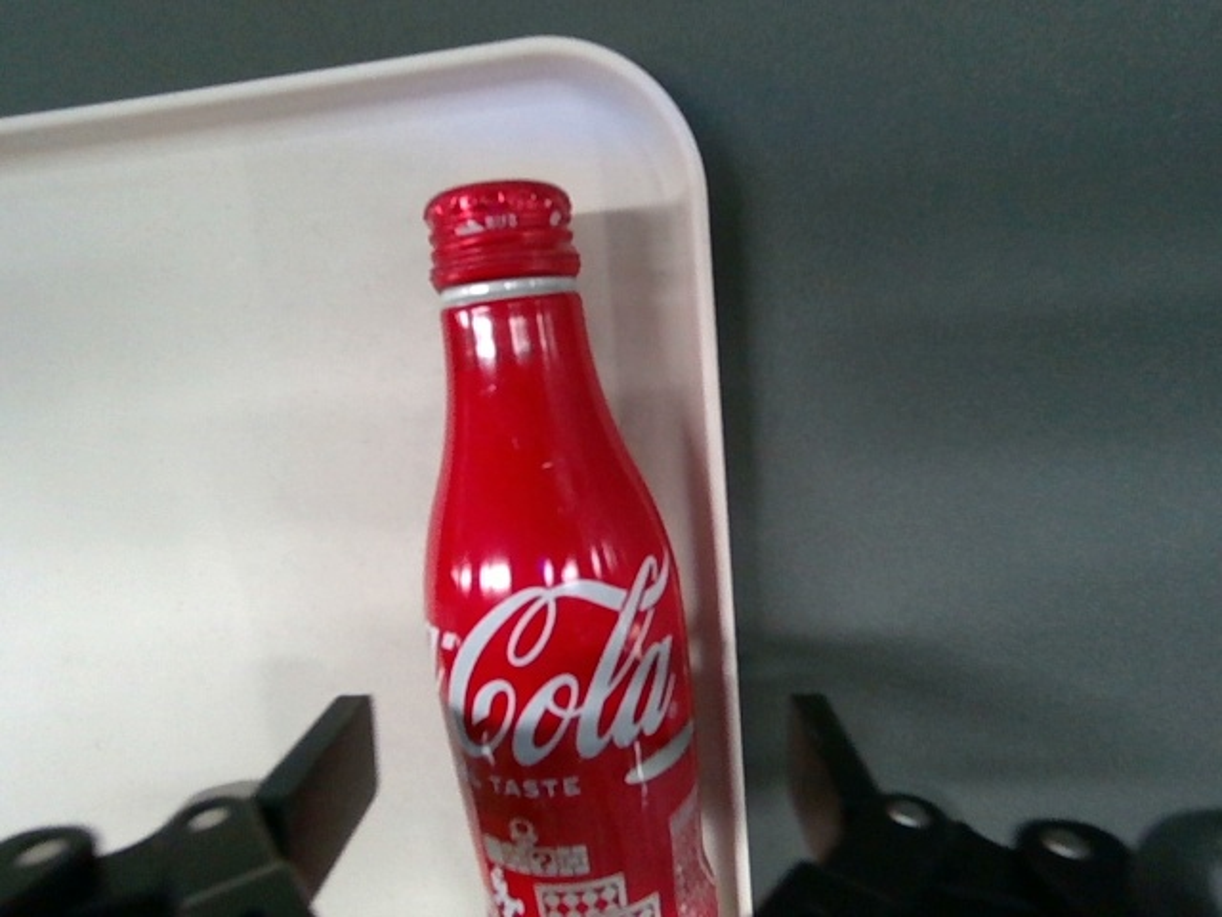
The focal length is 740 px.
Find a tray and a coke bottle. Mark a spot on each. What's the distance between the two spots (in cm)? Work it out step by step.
Tray: at (230, 383), depth ≈ 18.7 cm
Coke bottle: at (554, 631), depth ≈ 13.4 cm
Offset across the image ≈ 10.1 cm
Depth offset = 18.7 - 13.4 = 5.3 cm
Total distance = √(offset across the image² + depth offset²) = √(10.1² + 5.3²) = 11.4 cm
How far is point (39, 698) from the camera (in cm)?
21.1
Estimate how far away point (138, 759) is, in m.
0.208
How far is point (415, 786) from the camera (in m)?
0.196
